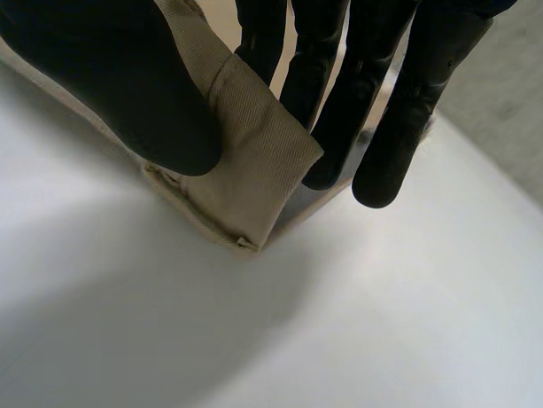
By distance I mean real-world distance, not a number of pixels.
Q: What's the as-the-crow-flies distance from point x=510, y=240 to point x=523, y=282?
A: approximately 70 mm
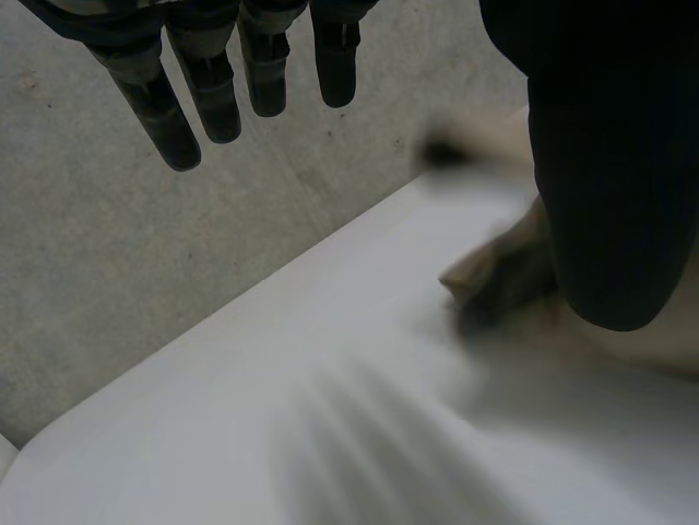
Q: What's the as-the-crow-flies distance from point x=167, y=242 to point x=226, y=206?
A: approximately 108 mm
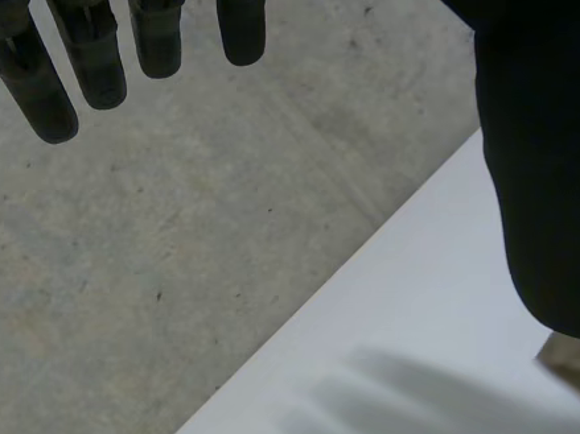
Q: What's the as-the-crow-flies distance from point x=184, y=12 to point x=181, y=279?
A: approximately 249 mm
